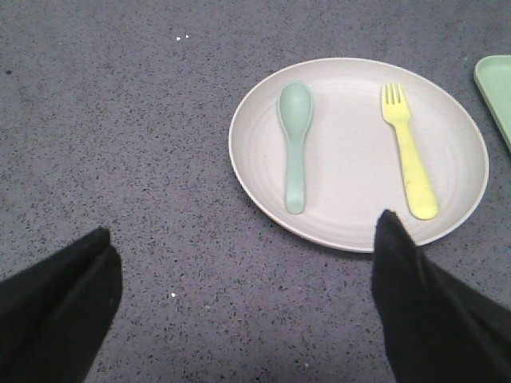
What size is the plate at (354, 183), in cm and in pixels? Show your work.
True span: about 22.2 cm
Edge pixels: (231, 123), (485, 187)
Apparent span = sqrt((485 - 231)^2 + (187 - 123)^2) = 262 px
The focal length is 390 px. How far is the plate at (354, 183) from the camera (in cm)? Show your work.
Distance from the camera = focal length * true span / apparent span = 390 * 22.2 / 262 = 33.0 cm
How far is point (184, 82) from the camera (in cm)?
45.7
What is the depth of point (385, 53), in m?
0.48
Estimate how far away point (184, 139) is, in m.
0.40
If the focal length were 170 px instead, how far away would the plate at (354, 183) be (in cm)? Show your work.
Distance from the camera = focal length * true span / apparent span = 170 * 22.2 / 262 = 14.4 cm
